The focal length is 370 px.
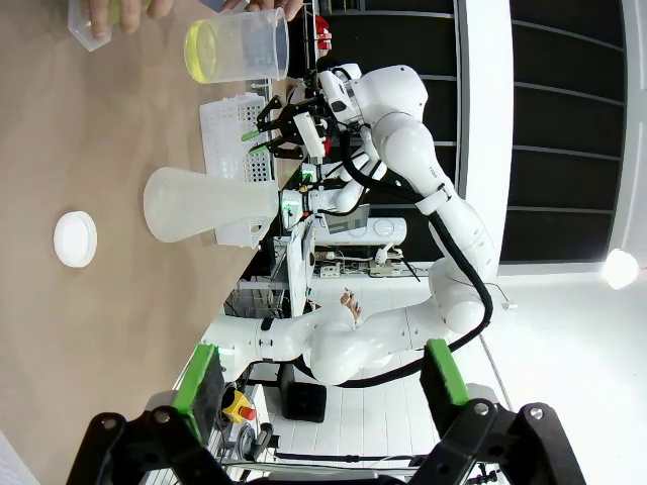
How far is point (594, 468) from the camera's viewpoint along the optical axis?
2.063m

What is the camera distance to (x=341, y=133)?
2.062ft

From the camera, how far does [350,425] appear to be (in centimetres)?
290.9

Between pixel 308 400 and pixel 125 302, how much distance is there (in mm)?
2900

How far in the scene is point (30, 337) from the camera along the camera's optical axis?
0.753 ft

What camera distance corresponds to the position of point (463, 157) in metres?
4.337

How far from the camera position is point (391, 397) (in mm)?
3174

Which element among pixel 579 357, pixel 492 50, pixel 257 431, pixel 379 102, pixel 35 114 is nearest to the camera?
pixel 35 114

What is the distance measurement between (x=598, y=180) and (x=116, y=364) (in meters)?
5.953

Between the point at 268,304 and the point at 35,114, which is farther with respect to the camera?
the point at 268,304

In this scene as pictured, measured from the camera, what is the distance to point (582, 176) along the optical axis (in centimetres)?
427.3

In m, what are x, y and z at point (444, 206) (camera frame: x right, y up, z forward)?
(0.200, 0.070, 0.575)

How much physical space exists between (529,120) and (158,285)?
4893mm

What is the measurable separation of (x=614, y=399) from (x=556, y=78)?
3929 mm

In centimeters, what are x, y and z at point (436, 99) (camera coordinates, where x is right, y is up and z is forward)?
(142.3, 187.2, 416.4)

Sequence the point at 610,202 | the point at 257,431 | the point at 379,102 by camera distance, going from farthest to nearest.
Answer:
the point at 610,202
the point at 257,431
the point at 379,102

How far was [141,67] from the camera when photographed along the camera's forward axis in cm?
39.1

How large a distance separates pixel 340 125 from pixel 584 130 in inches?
202.11

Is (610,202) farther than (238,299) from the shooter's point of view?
Yes

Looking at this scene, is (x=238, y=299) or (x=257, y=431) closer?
(x=257, y=431)

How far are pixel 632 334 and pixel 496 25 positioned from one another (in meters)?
4.271

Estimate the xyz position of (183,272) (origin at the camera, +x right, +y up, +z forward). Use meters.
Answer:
(-0.217, -0.036, 0.545)

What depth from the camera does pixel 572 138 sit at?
4044 millimetres
